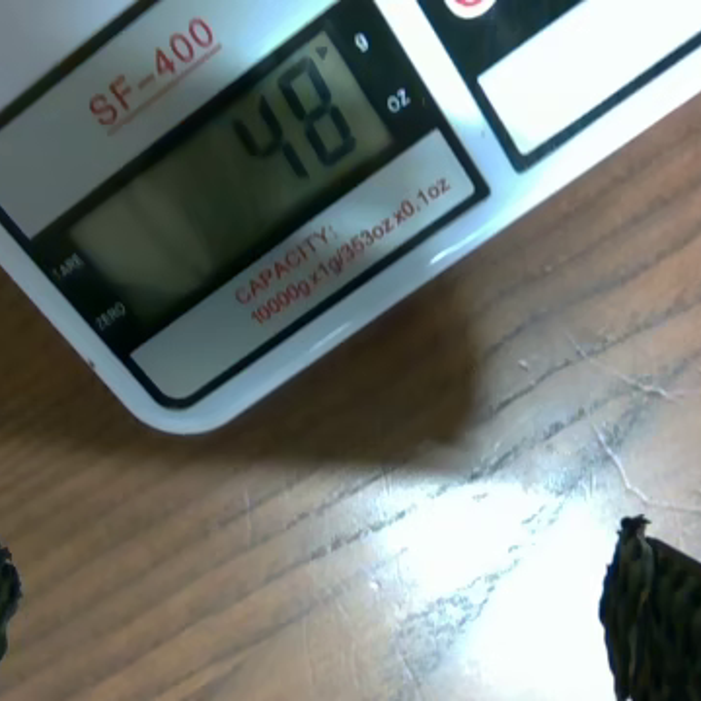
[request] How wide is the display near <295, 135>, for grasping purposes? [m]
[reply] Approximately 0.021 m.
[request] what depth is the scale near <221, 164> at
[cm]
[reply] Approximately 10.2 cm.
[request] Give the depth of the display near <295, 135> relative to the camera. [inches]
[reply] Approximately 4.0 in.
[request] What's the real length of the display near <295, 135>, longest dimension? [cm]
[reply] Approximately 5.2 cm.
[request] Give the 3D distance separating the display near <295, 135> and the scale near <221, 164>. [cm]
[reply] Approximately 1.3 cm.
